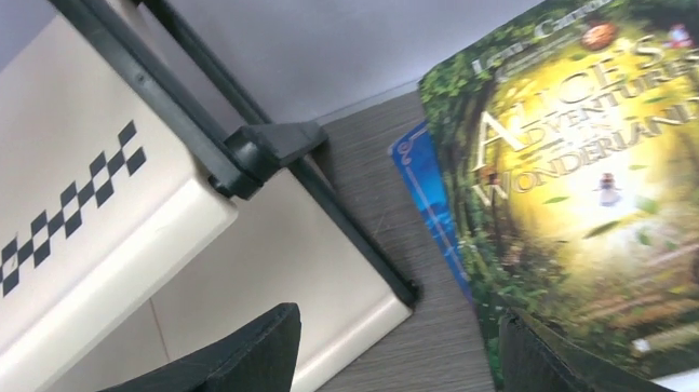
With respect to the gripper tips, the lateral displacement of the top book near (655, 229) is 0.113 m right.
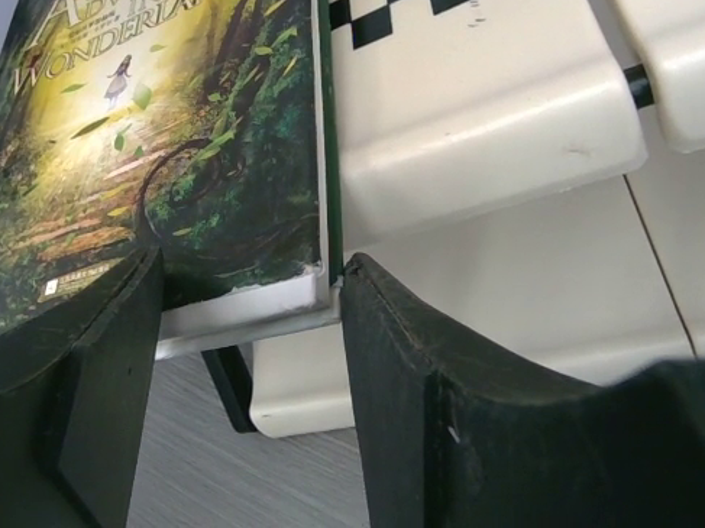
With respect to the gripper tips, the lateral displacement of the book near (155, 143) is 0.027 m left.
